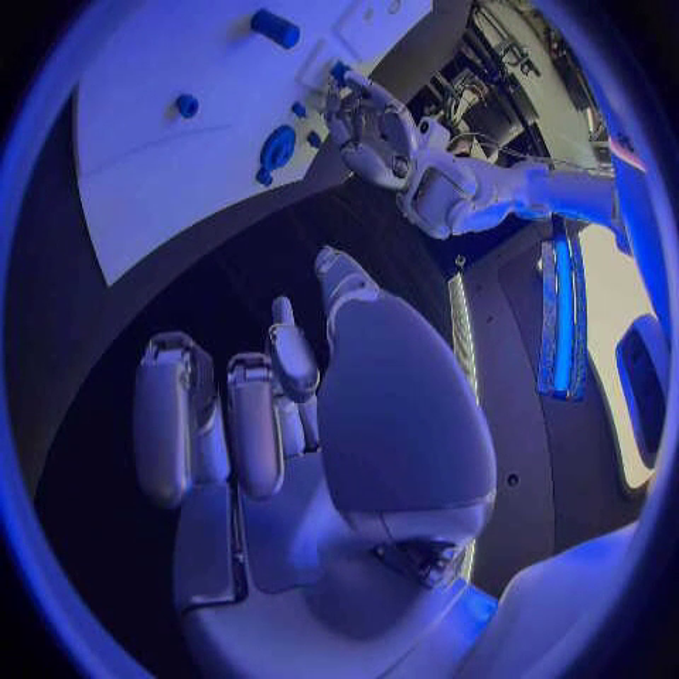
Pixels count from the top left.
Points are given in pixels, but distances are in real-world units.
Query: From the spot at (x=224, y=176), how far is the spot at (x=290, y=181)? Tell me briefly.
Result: They're about 19.5 centimetres apart.
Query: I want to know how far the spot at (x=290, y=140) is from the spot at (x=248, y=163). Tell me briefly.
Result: roughly 6.5 centimetres
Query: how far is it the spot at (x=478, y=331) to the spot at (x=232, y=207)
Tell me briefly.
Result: I get 229.2 centimetres.
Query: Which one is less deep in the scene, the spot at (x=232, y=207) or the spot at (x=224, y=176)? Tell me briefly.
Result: I'd say the spot at (x=224, y=176).
